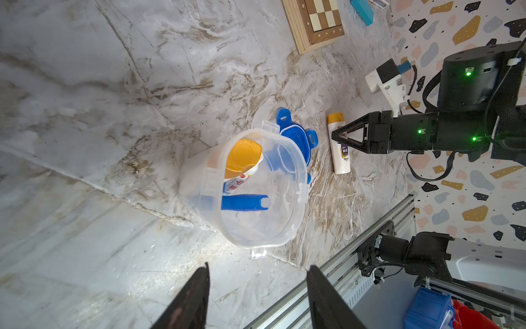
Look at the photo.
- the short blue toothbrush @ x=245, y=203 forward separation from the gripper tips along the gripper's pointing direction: 3.0 inches.
